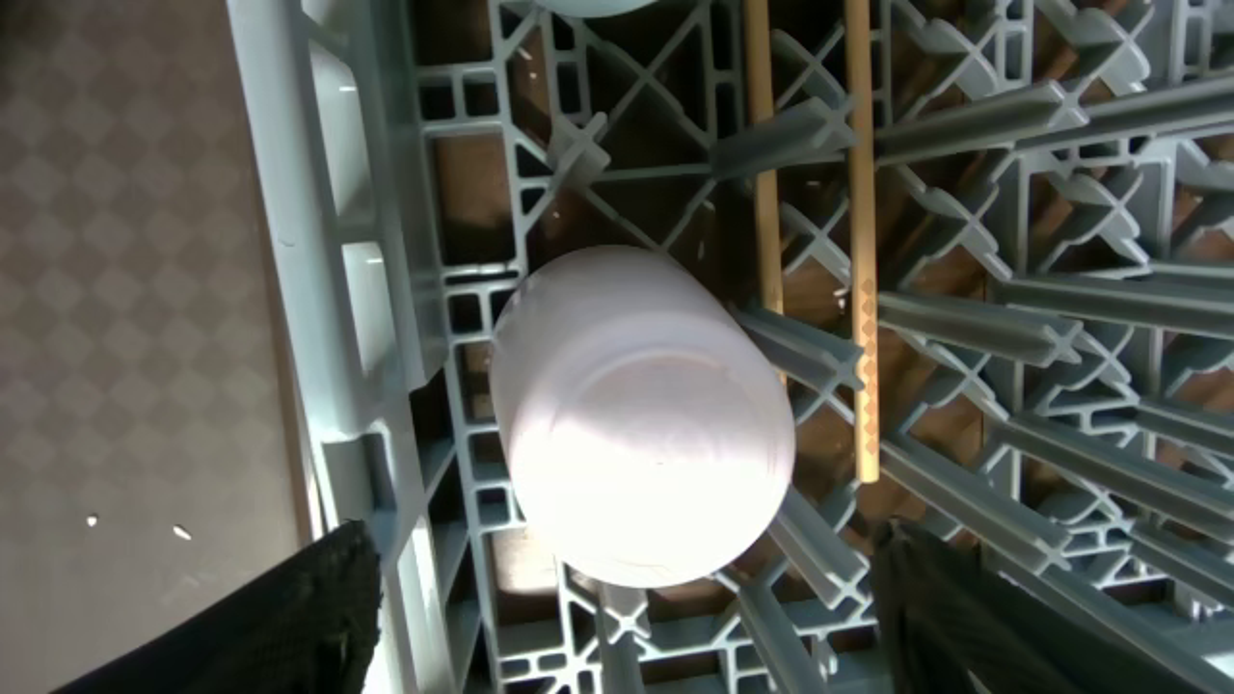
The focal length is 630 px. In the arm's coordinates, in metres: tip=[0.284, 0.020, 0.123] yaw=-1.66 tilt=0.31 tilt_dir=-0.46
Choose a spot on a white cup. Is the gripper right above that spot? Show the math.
White cup: at (641, 403)
Going straight down, the gripper lands at: (595, 508)
Error right in the image ~ 0.009 m
Error up in the image ~ 0.021 m
Image right, in the arm's axes = (cos(yaw), sin(yaw)) = (cos(-1.66), sin(-1.66)) = (-0.089, -0.996)
Image up, in the arm's axes = (-sin(yaw), cos(yaw)) = (0.996, -0.089)
Move = error right * image right + error up * image up = 0.009 * (-0.089, -0.996) + 0.021 * (0.996, -0.089) = (0.020, -0.011) m
Goal = tip + move = (0.284, 0.020) + (0.020, -0.011) = (0.304, 0.009) m
Length of the move = sqrt(0.020**2 + (-0.011)**2) = 0.023 m
Lined up (within 0.02 m)? 0.023 >= 0.02, so no
